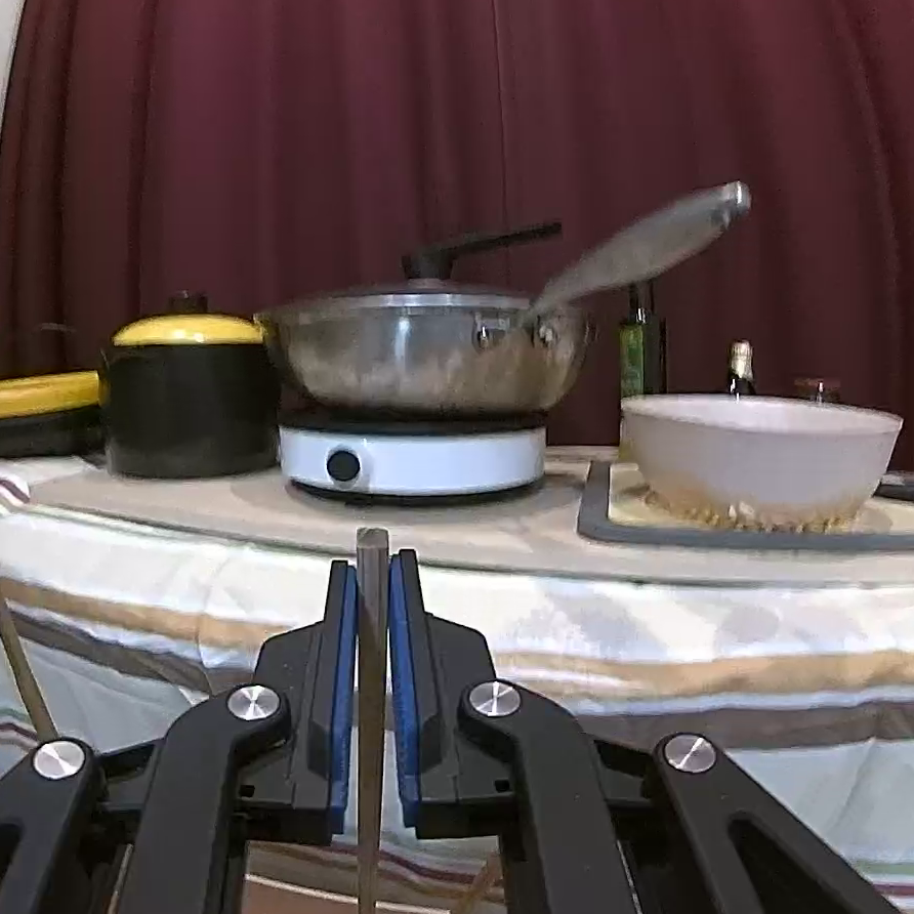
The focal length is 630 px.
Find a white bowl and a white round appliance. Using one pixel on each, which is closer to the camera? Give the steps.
White bowl: pixel (725, 459), depth: about 36.1 cm
White round appliance: pixel (333, 455), depth: about 49.4 cm
Comparison: 36.1 < 49.4
Closer to the camera: white bowl
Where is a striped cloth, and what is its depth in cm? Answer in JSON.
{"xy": [805, 691], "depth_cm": 27.0}
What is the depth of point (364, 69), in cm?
86.4
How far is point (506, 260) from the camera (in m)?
0.811
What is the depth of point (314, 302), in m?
0.493
